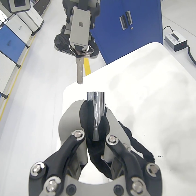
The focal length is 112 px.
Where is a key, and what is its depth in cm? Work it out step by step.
Location: (79, 71)
Edges: (79, 57), (79, 84)
Size in the image = 84 - 57 = 27 px
Actual size ~ 3.3 cm
Depth = focal length * actual size / size in the image = 112 * 3.3 / 27 = 13.7 cm
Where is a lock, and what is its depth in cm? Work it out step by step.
Location: (96, 112)
Edges: (95, 91), (97, 140)
Size in the image = sqrt((97 - 95)**2 + (140 - 91)**2) = 49 px
Actual size ~ 5.0 cm
Depth = focal length * actual size / size in the image = 112 * 5.0 / 49 = 11.4 cm
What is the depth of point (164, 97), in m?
0.40
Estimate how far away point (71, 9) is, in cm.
13.1
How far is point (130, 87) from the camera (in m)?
0.49
